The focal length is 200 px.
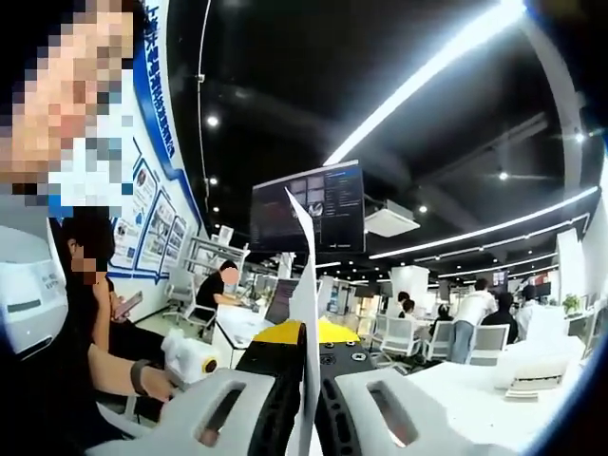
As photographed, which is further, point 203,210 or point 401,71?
point 203,210

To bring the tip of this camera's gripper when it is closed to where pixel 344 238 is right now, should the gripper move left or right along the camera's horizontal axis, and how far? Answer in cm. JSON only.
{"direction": "right", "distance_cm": 13.5}

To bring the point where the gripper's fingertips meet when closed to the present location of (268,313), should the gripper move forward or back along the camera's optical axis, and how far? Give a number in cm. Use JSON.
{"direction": "forward", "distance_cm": 77.5}

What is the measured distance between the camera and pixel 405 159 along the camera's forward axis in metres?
2.343

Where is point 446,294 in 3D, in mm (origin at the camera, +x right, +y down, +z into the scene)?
(2441, 1085, 2672)

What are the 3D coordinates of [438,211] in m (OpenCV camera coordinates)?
(2.489, -0.362, 3.114)

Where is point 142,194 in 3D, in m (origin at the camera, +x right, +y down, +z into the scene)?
(-1.763, -0.397, 1.615)

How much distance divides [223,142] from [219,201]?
6.888 ft

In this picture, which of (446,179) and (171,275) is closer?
(446,179)

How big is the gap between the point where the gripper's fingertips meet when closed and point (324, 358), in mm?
65

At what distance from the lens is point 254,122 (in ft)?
7.436

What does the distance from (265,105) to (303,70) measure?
0.671 meters

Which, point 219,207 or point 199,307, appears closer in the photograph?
point 199,307

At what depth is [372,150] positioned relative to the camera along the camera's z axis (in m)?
2.377

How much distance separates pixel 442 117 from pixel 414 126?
0.378 metres

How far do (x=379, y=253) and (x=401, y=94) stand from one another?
4648 mm

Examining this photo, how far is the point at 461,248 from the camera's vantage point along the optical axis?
168.18 inches

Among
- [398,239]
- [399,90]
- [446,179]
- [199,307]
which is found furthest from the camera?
[398,239]

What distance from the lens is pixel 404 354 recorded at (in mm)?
2205

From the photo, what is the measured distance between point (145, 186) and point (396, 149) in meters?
3.050

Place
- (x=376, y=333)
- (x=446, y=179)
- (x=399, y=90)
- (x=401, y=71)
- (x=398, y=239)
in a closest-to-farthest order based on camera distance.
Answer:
(x=399, y=90) → (x=401, y=71) → (x=446, y=179) → (x=376, y=333) → (x=398, y=239)

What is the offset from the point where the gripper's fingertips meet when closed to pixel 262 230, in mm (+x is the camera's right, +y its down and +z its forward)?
(-216, -57, 837)

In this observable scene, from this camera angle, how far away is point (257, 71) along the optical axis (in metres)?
1.568

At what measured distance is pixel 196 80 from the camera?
4.961 feet

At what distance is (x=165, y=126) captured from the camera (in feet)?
5.283

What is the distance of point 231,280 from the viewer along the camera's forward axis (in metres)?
2.343

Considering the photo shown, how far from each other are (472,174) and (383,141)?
150.8 centimetres
